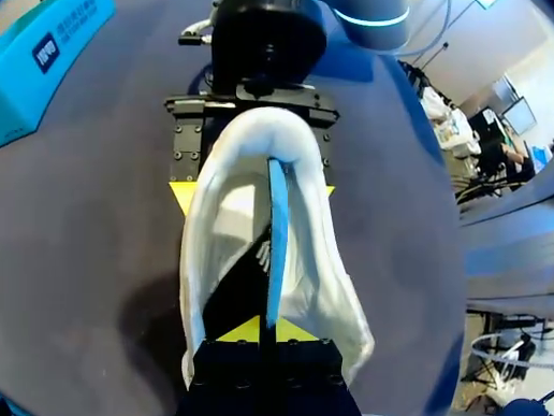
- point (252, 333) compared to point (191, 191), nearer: Point (252, 333)
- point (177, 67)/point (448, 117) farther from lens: Point (448, 117)
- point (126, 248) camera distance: 167 mm
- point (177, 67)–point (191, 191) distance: 215 mm
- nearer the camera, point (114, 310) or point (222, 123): Point (114, 310)
